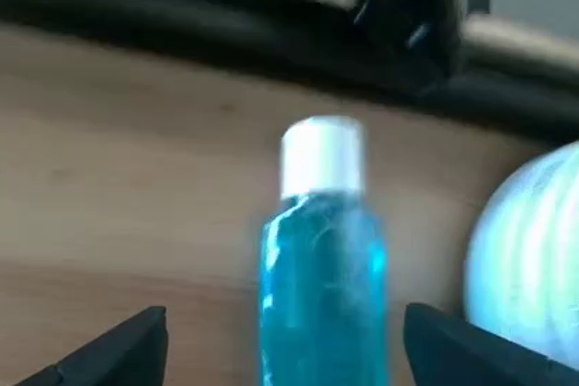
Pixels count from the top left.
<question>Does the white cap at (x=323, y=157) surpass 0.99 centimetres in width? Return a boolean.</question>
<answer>True</answer>
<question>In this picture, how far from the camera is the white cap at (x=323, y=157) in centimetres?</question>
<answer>Estimated at 10.8 centimetres.</answer>
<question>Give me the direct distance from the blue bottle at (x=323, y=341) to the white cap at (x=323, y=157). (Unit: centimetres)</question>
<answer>It comes to 4.4 centimetres.</answer>
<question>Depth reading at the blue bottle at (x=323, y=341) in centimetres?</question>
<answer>I'd say 10.6 centimetres.</answer>
